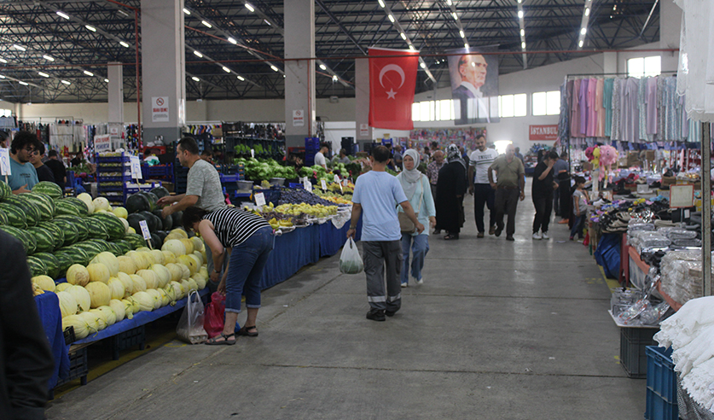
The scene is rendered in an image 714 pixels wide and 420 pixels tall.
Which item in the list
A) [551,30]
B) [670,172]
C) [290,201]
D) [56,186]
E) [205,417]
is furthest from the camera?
[551,30]

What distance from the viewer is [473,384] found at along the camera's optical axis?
3.89 m

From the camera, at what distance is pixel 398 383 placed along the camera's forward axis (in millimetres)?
3914

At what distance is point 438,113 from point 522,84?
5.67 meters

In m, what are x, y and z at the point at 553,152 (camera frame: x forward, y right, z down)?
(10.16, 3.22, -0.95)

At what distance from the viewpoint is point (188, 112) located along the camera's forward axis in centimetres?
4279

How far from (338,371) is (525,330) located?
184cm

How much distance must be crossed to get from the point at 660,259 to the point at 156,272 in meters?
3.83

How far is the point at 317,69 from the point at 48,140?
18422 mm

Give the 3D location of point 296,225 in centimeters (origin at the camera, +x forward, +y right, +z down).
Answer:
(791, -78, 20)

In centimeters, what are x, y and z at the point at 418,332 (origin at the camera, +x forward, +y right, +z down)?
(514, 51, 102)

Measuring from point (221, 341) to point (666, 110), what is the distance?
860 cm

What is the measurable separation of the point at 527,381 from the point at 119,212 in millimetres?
3694

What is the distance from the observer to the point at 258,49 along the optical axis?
100 ft

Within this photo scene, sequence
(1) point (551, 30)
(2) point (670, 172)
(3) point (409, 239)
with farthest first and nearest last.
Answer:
(1) point (551, 30)
(2) point (670, 172)
(3) point (409, 239)

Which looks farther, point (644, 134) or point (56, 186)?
point (644, 134)

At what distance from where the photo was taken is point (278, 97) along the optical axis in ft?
142

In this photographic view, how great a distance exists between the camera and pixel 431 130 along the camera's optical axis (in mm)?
38790

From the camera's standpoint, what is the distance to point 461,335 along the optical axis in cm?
502

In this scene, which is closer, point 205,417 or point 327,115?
point 205,417

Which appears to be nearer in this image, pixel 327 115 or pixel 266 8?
pixel 266 8

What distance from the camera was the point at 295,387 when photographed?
3.84 meters

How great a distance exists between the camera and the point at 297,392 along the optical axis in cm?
377
